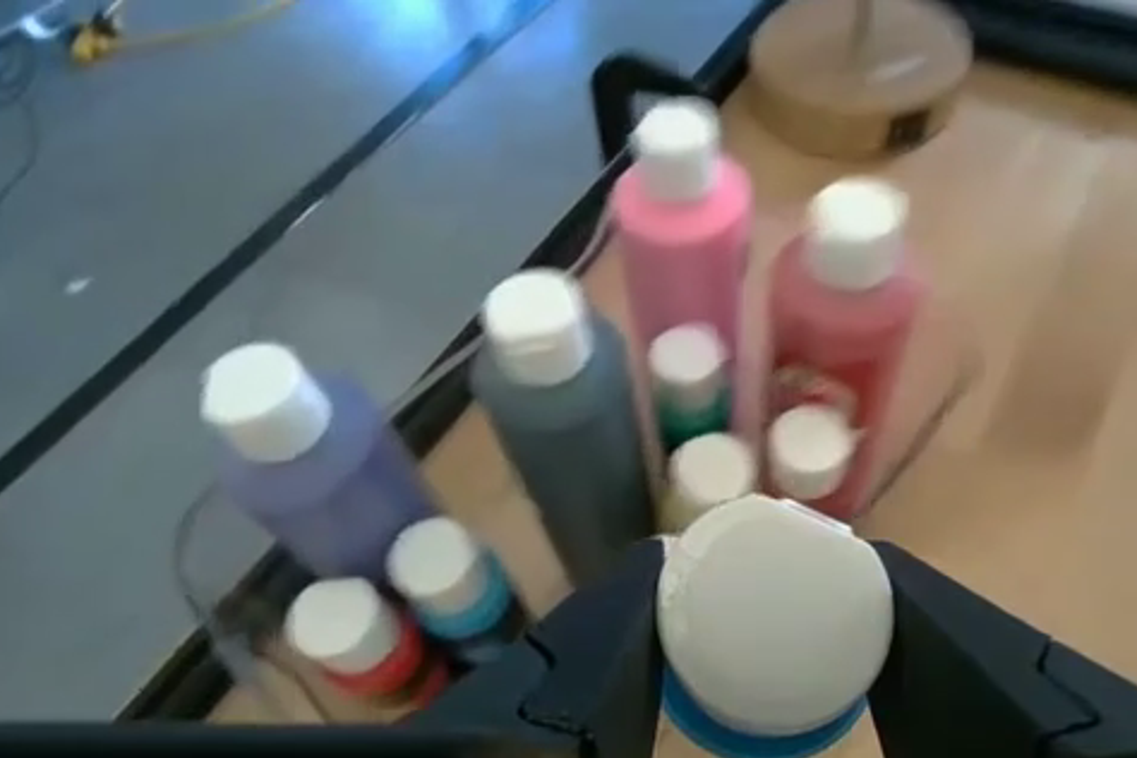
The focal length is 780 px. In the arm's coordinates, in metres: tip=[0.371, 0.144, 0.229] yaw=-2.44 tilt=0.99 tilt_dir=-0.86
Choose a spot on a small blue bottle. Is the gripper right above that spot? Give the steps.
Small blue bottle: at (778, 648)
Where the gripper would land: (757, 574)
Gap right in the image ≈ 0.000 m
Gap up in the image ≈ -0.017 m
Image right, in the arm's axes = (cos(yaw), sin(yaw)) = (cos(-2.44), sin(-2.44)) = (-0.764, -0.645)
Image up, in the arm's axes = (-sin(yaw), cos(yaw)) = (0.645, -0.764)
Move = gap right × image right + gap up × image up = 0.000 × (-0.764, -0.645) + (-0.017) × (0.645, -0.764) = (-0.011, 0.013) m
Goal = tip + move = (0.371, 0.144) + (-0.011, 0.013) = (0.360, 0.157) m
Distance to move = √((-0.011)² + 0.013²) = 0.017 m
Lined up (within 0.02 m)? 0.017 < 0.02, so yes
